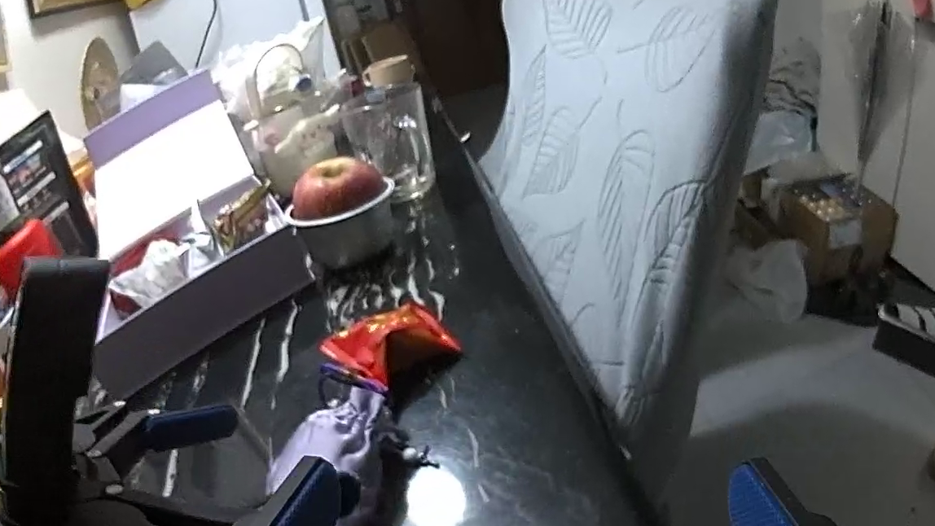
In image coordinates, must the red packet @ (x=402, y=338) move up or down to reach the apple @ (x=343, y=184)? Up
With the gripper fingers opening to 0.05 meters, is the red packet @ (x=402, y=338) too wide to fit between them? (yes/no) No
